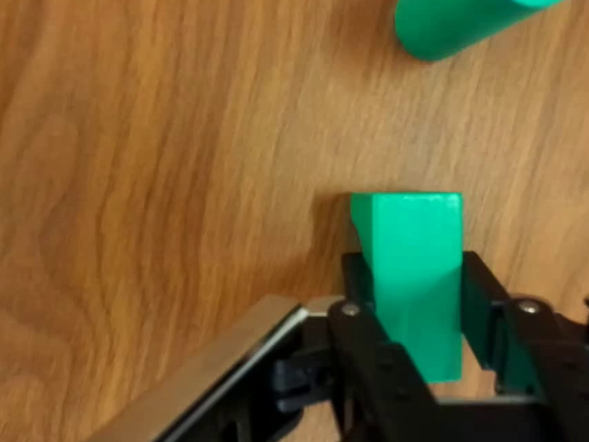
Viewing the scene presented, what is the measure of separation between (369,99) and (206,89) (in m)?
0.060

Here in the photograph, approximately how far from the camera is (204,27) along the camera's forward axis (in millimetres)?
183

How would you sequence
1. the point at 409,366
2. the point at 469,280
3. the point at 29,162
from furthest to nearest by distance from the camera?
the point at 29,162, the point at 469,280, the point at 409,366

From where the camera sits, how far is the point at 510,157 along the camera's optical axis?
200mm

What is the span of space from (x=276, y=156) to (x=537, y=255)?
0.115 metres

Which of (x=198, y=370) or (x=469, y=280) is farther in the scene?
(x=469, y=280)

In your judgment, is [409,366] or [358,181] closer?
[409,366]

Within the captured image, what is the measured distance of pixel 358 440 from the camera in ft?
0.281

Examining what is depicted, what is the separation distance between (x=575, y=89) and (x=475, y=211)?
6.7 cm

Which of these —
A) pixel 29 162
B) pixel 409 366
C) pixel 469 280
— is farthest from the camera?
pixel 29 162

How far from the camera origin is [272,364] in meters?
0.110

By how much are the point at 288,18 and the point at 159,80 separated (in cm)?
5.1

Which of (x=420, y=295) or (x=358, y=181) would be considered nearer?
(x=420, y=295)

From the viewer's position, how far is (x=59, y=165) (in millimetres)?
178

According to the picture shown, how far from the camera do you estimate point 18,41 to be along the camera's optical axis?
175 mm

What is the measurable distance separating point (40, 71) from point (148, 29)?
38mm

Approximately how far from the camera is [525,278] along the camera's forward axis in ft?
0.667

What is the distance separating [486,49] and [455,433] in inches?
6.58

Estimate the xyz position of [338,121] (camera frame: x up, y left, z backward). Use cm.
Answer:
(3.7, -1.7, -19.0)

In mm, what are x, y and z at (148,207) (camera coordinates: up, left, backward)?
(5, 51, -183)

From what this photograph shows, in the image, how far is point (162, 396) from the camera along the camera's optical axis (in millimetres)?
96

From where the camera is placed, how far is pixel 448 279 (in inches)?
6.35

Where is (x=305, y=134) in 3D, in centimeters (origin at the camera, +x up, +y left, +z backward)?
(3.2, -0.4, -18.9)
